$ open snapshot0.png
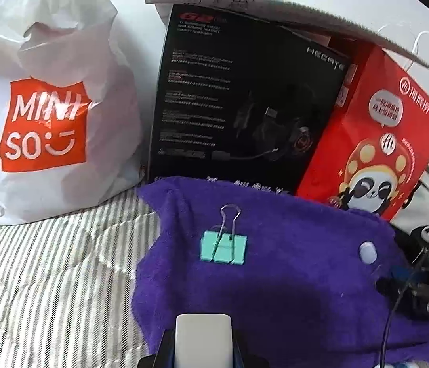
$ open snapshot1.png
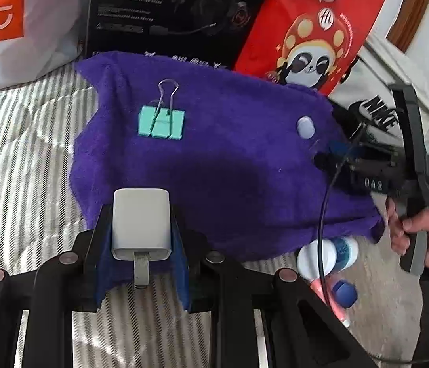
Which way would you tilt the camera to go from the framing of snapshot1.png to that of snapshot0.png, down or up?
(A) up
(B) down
A
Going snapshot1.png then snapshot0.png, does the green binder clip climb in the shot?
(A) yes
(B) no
B
